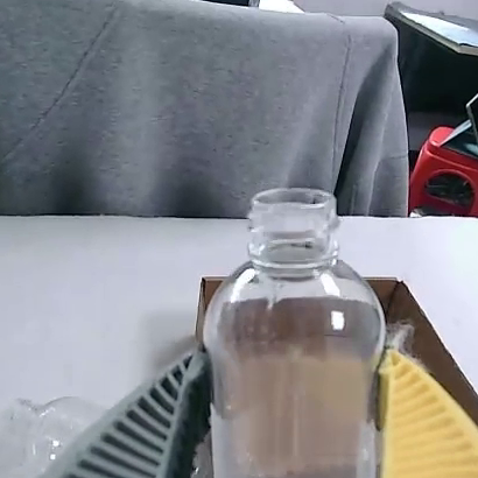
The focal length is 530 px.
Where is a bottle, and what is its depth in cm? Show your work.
Position in the image: (295, 325)
Edges: (211, 359), (379, 359)
Size in the image = 379 − 211 = 168 px
Real size ≈ 3.7 cm
Distance = focal length × real size ÷ size in the image = 530 × 3.7 ÷ 168 = 11.7 cm
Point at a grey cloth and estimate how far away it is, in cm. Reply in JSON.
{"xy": [56, 93], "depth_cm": 44.7}
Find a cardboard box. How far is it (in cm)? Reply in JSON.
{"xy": [399, 303], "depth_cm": 35.7}
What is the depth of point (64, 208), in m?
0.514
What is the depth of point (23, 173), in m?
0.489
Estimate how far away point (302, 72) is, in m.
0.481
